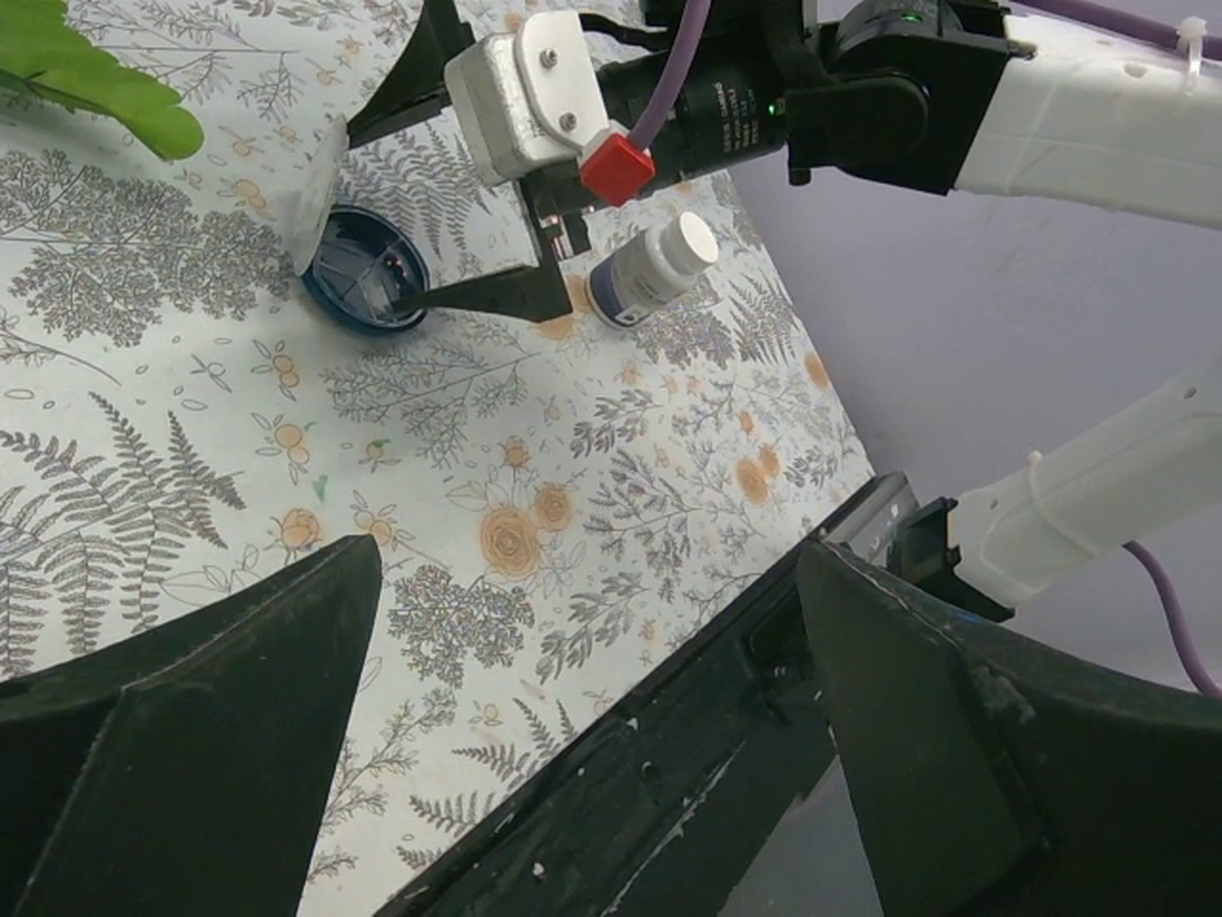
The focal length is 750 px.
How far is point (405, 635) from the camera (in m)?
0.346
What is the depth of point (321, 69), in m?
0.433
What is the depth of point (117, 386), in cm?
29.6
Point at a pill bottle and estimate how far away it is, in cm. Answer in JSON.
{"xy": [659, 262], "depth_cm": 49.2}
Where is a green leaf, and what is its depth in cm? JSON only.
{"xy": [48, 62], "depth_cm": 28.7}
